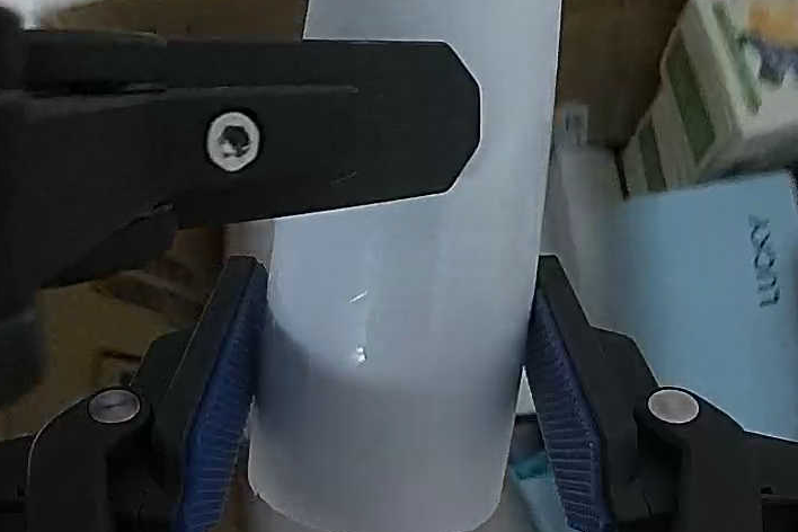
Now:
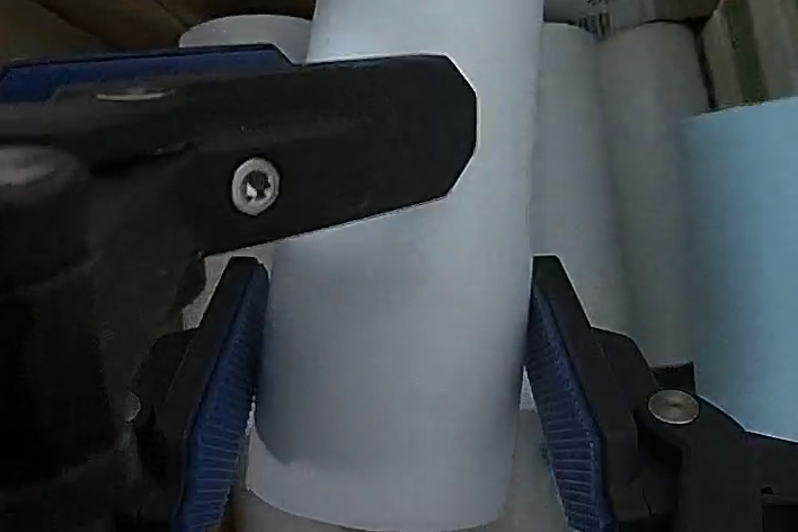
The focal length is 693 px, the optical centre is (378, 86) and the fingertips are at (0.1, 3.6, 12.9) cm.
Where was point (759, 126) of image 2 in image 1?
[657, 209]
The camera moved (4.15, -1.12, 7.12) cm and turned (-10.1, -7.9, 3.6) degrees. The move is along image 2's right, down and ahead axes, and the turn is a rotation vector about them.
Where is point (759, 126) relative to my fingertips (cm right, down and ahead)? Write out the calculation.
In image 1: (657, 209)
Lens distortion: too large to triangulate
Depth ~ 12.4 cm
Right of the camera ~ 7.7 cm
Down from the camera ~ 0.8 cm
From the fingertips = (right, down, depth) - fingertips = (7.7, 0.8, 12.4) - (0.1, 3.6, 12.9) = (7.6, -2.8, -0.5) cm
Between the fingers? no
